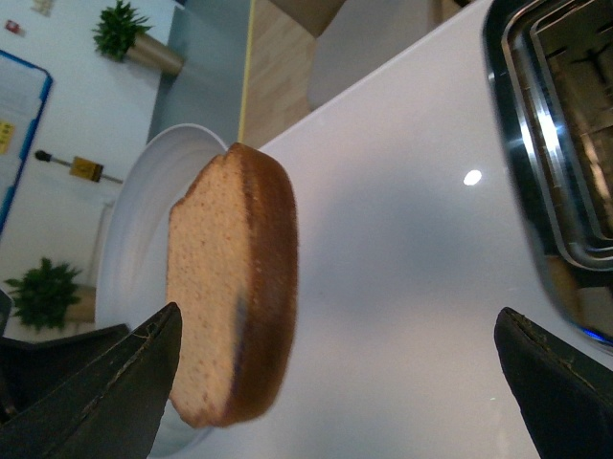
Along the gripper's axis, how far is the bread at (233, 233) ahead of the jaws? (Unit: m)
0.06 metres ahead.

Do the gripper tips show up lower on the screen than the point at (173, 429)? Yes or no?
No.

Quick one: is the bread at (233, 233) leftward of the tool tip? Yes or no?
yes

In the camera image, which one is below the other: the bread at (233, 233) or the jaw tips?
The jaw tips appear below the bread at (233, 233) in the camera image.

